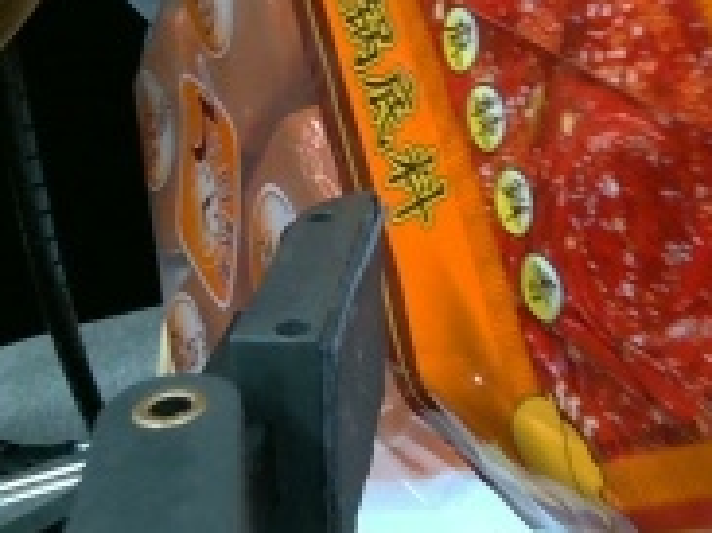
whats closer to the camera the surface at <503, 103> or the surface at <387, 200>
The surface at <503, 103>.
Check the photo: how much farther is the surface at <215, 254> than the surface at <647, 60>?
15.5 centimetres.
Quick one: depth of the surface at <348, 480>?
8.7 centimetres.
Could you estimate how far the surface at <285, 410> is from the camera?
8.1 centimetres.
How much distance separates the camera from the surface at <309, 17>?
16.6 centimetres.
